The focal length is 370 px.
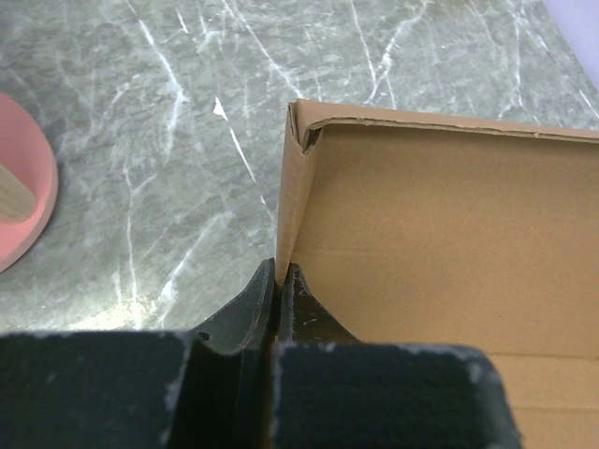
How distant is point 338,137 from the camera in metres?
0.149

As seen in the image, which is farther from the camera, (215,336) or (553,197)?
(553,197)

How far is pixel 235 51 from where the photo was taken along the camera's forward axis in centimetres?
40.0

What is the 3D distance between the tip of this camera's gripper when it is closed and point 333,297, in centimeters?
4.3

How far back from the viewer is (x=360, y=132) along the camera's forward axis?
5.95 inches

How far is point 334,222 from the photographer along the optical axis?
0.537 ft

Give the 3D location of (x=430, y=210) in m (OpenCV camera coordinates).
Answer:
(0.063, -0.008, 0.174)

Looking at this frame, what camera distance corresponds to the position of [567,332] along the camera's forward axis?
0.212 meters

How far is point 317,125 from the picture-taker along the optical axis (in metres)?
0.111

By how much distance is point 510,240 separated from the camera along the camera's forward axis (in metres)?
0.188

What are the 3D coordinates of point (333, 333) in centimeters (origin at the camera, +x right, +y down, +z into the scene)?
(0.8, 2.3, 7.9)

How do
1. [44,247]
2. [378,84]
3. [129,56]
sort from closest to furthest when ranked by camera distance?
[44,247] → [129,56] → [378,84]

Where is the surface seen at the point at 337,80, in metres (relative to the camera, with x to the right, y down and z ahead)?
(0.046, -0.173, 0.432)

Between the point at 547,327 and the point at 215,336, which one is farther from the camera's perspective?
the point at 547,327

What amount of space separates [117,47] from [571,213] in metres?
0.403

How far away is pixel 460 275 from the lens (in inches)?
7.62

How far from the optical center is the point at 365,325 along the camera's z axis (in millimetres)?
194

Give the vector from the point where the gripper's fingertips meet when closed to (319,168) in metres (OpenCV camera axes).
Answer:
(0.015, -0.042, 0.003)

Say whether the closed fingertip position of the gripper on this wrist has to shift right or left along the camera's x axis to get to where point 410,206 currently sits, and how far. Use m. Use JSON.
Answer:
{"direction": "right", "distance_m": 0.058}

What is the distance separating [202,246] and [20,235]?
0.136 m

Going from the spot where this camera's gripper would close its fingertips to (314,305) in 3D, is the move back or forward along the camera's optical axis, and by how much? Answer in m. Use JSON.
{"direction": "back", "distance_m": 0.052}

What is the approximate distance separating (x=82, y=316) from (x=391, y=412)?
0.321 metres

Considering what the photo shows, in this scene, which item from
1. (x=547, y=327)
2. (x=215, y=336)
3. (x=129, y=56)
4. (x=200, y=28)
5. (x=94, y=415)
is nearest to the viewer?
(x=94, y=415)

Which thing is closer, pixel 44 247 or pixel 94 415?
pixel 94 415

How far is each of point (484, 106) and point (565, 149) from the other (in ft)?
1.240

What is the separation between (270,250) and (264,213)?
0.120 feet

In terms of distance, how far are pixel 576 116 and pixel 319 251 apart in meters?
0.593
